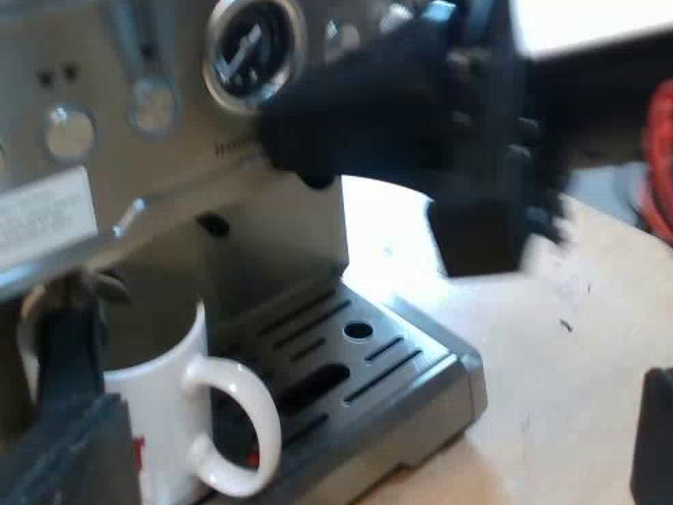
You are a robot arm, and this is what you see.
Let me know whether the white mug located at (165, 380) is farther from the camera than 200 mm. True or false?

true

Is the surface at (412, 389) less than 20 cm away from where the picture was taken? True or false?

false

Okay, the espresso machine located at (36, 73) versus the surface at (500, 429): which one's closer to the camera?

espresso machine located at (36, 73)

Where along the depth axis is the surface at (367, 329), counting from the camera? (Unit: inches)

20.5

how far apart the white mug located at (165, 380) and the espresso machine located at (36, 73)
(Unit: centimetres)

16.0

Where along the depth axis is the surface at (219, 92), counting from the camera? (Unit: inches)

11.4

